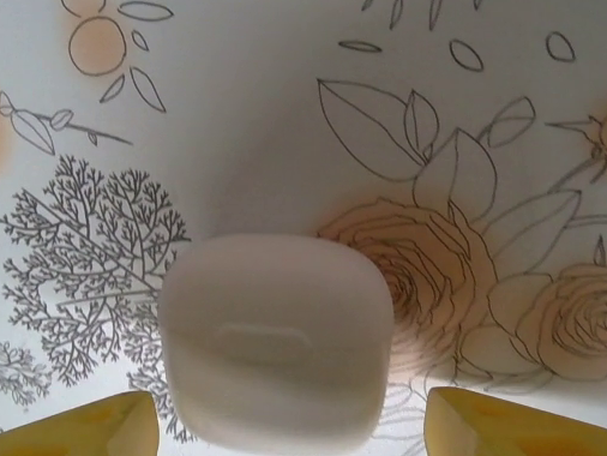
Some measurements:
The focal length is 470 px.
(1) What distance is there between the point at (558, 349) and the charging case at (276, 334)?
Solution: 59 millimetres
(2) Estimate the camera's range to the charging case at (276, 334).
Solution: 87 millimetres
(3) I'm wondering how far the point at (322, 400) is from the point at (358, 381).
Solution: 8 millimetres
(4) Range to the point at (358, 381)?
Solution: 89 millimetres
